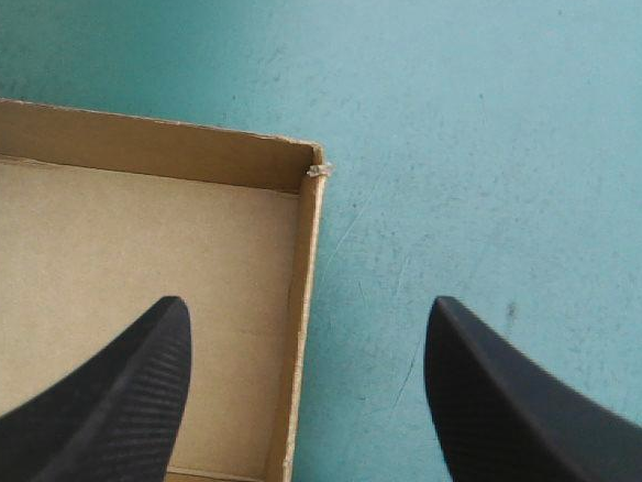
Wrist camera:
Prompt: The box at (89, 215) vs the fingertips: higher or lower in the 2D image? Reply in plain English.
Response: The box at (89, 215) is higher in the 2D image.

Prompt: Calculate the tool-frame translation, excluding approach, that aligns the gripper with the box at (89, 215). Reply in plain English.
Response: The in-plane displacement from the gripper axis to the box at (89, 215) amounts to 14.0 centimetres to the left and 6.7 centimetres down.

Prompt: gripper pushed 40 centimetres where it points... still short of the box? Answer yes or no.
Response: No

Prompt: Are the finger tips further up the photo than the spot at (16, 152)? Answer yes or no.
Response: No.

